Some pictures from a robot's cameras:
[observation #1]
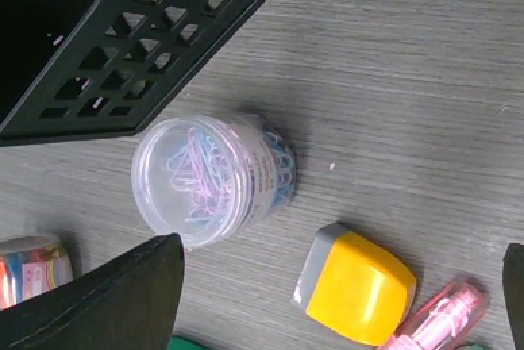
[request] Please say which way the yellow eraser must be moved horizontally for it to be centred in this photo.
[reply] Left
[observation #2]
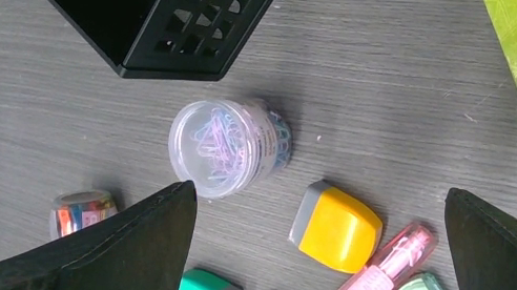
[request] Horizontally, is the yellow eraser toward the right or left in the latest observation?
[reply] Right
